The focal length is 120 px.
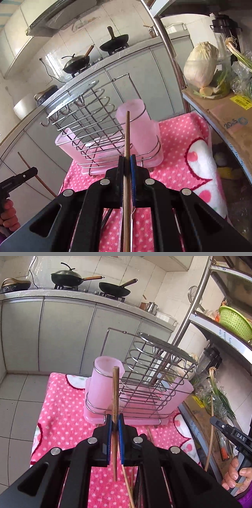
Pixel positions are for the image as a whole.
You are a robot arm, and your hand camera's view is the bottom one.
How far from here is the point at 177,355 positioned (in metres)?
0.200

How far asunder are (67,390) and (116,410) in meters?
0.274

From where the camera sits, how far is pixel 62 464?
5.6 cm

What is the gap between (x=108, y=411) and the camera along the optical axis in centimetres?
29.6

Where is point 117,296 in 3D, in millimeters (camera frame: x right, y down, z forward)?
(-63, -812, 918)

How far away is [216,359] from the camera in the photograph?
0.563m

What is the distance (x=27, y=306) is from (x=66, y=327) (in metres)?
0.375

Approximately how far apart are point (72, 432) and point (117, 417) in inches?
7.85

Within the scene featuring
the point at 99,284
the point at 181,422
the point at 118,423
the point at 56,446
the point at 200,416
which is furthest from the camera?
the point at 99,284

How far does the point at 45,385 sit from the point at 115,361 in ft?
3.025

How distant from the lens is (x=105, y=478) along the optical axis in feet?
0.641

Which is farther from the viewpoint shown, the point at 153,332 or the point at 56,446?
the point at 153,332

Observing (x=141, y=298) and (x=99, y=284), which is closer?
(x=99, y=284)

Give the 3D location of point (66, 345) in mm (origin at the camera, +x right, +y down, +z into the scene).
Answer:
(-468, -298, 835)

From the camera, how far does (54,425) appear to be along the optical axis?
0.792ft

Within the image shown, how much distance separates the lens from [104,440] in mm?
80

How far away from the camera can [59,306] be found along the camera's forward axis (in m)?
0.614
